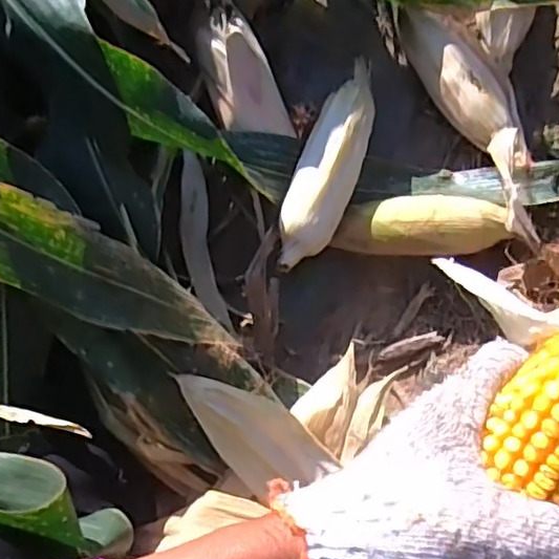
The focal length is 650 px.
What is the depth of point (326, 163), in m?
0.689
